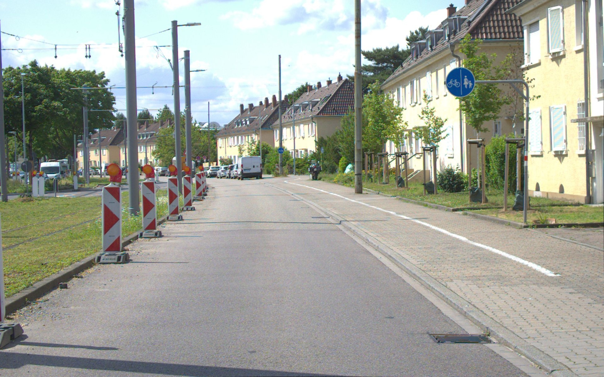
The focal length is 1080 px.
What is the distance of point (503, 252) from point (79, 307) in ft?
25.0

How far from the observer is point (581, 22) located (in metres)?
30.8

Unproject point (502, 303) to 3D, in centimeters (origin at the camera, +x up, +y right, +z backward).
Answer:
(-124, 212, -1130)

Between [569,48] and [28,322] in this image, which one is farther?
[569,48]

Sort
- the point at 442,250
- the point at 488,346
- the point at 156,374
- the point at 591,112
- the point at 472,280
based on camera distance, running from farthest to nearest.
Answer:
1. the point at 591,112
2. the point at 442,250
3. the point at 472,280
4. the point at 488,346
5. the point at 156,374

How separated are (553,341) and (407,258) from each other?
7.14 m

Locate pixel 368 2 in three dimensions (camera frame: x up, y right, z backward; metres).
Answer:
(7.72, 2.92, -46.04)

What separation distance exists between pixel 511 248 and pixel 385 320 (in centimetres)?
708

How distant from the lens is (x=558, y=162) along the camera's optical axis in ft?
110

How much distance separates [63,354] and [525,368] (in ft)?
11.9

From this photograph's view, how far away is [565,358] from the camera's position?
8225 mm

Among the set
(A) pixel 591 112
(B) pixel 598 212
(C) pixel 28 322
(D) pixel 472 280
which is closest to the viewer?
(C) pixel 28 322

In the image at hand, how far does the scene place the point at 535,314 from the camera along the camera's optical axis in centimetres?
1049

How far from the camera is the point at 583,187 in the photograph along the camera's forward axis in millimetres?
31010

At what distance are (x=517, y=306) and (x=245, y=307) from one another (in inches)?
112

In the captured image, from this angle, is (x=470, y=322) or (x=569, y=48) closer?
(x=470, y=322)

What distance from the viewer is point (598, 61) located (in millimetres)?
29175

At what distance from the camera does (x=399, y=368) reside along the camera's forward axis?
8.07 metres

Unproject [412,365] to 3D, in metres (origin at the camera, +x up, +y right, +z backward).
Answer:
(-1.36, 0.85, -8.17)

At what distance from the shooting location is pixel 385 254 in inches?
694

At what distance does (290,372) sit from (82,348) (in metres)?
1.97

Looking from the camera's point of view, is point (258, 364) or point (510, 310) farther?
point (510, 310)

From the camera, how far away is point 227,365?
8174 millimetres
